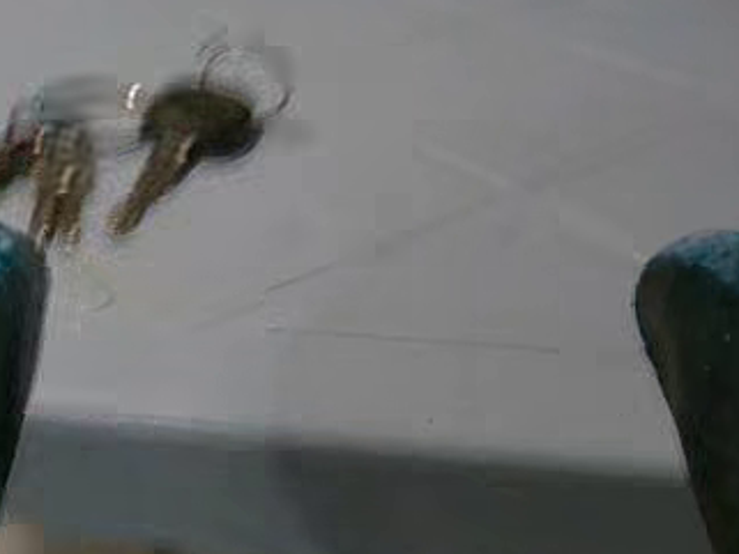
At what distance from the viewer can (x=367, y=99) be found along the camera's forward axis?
1.053 ft

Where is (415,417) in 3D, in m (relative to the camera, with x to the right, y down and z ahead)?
(0.009, 0.029, 0.202)

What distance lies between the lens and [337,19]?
38.0 centimetres

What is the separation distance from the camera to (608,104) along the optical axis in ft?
1.077

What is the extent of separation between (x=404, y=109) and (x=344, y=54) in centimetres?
4.9

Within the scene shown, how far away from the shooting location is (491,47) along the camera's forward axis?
1.199 ft

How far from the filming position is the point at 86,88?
1.037 feet

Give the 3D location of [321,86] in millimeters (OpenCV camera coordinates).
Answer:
(-17, -68, 327)

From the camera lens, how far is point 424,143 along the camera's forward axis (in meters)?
0.298

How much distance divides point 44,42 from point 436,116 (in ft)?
0.519

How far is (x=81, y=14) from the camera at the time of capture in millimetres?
375

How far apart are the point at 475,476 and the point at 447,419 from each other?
1.4 cm

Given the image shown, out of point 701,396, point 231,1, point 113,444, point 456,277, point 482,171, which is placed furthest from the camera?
point 231,1

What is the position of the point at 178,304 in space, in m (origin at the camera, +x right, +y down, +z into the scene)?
(-0.047, 0.007, 0.227)

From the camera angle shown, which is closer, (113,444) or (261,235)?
(113,444)

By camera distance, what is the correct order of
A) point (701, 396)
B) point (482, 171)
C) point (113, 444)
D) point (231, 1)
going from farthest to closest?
point (231, 1)
point (482, 171)
point (113, 444)
point (701, 396)

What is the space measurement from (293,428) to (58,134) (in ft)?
0.476

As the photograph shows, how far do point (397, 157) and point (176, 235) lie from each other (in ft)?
0.255

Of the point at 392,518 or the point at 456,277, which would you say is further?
the point at 456,277

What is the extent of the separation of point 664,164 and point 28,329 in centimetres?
24.1

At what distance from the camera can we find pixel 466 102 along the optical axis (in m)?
0.324

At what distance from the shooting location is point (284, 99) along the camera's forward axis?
0.317 metres
